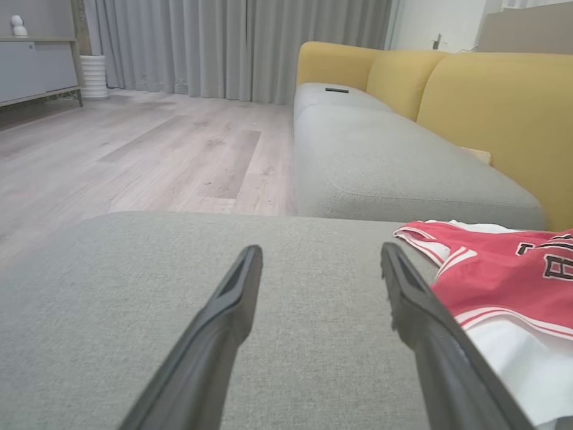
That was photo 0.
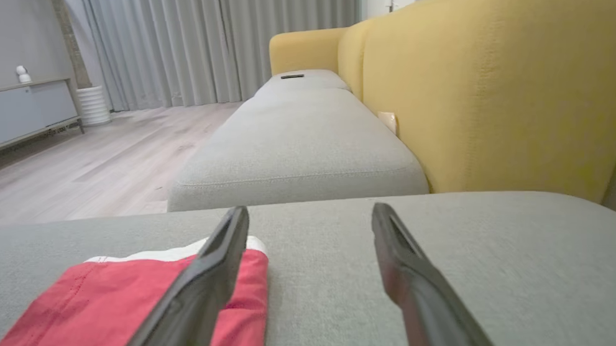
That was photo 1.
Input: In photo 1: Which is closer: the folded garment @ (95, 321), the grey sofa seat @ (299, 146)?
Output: The folded garment
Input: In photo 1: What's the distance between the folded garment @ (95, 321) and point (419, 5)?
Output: ~0.97 m
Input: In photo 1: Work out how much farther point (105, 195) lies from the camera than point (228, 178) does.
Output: ~0.81 m
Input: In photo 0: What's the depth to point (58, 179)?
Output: ~1.36 m
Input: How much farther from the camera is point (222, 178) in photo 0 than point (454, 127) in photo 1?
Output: 0.91 m
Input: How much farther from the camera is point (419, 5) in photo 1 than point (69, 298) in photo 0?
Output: 0.58 m
